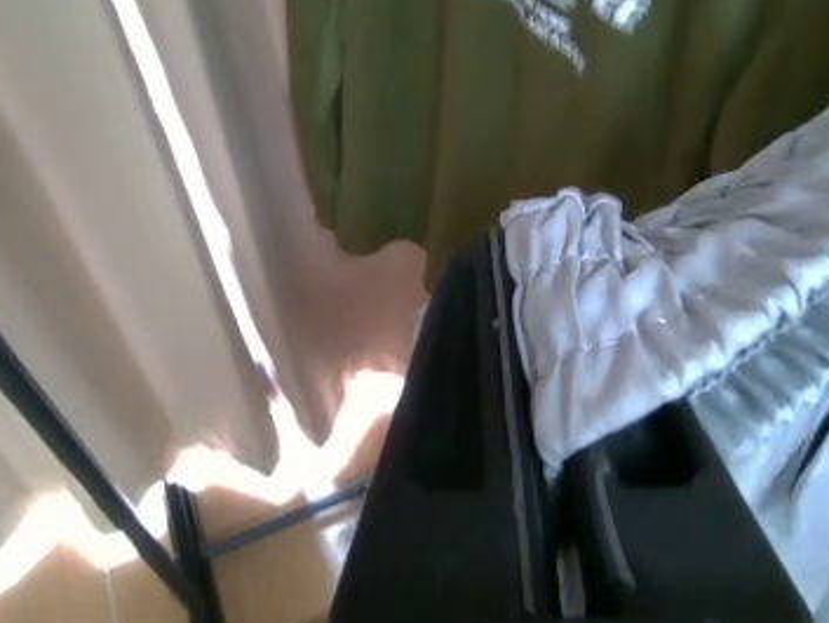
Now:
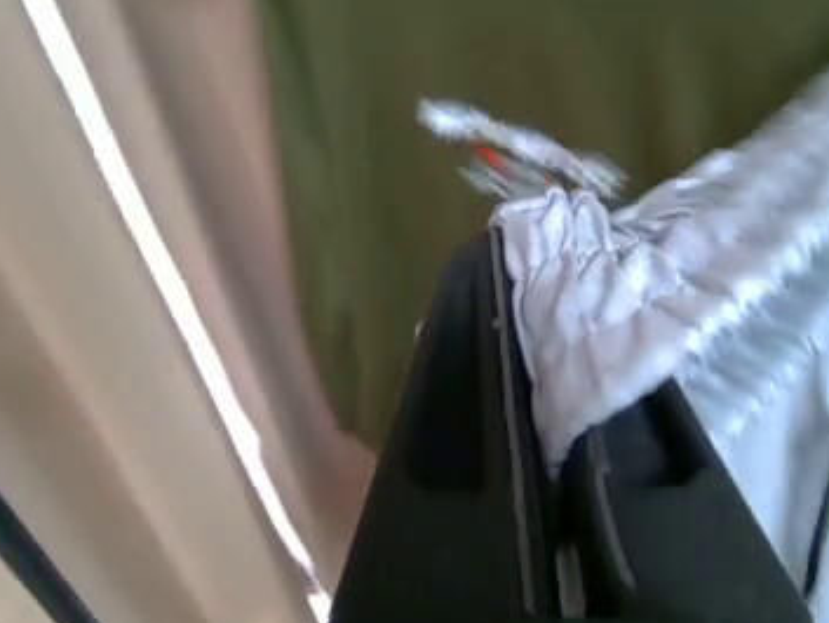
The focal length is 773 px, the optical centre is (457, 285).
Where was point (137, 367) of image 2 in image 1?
[98, 137]
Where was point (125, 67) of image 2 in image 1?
out of view
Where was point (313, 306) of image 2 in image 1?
[295, 94]
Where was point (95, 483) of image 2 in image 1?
[51, 254]
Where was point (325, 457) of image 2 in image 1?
[294, 256]
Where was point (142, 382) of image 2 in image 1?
[103, 153]
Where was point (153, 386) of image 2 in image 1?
[115, 160]
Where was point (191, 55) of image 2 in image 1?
out of view
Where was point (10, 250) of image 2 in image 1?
out of view
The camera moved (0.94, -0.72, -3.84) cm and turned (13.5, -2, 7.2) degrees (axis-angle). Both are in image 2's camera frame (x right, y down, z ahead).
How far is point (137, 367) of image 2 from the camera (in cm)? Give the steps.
Match in image 1: (98, 137)
Lens distortion: small
With the camera's turn undone = (98, 137) rotated by (-13.5, 2, -7.2) degrees = (130, 364)
Disparity in x = 130 - 137 = -7 px, too small to triangulate
Depth ≈ 67.7 cm
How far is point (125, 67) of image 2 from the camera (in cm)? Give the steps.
Match in image 1: out of view, so can't triangulate
Depth ≈ 52.3 cm
